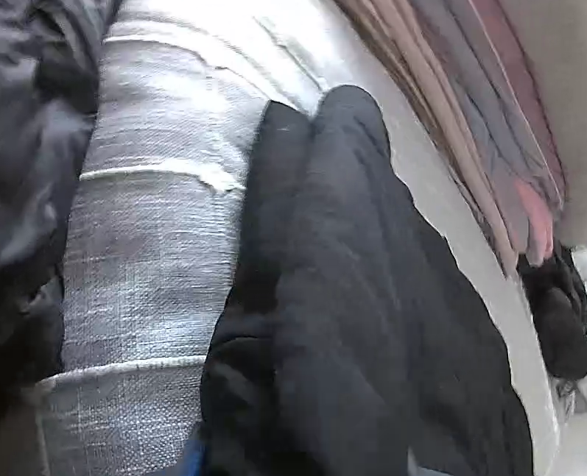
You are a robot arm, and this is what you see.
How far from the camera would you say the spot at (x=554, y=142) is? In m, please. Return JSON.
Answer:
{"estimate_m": 0.797}
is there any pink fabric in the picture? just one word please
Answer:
yes
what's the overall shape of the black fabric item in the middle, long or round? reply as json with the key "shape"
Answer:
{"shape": "long"}
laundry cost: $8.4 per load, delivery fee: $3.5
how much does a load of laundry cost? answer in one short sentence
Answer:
a load of laundry costs $8.4.
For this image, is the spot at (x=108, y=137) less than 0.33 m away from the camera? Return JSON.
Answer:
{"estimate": true}
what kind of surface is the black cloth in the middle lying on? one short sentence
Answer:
it's lying on a light grey woven fabric surface with pale seams.
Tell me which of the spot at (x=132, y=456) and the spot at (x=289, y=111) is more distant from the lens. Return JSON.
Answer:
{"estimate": "spot at (x=289, y=111)"}
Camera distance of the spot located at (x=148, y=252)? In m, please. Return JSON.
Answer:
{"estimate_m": 0.143}
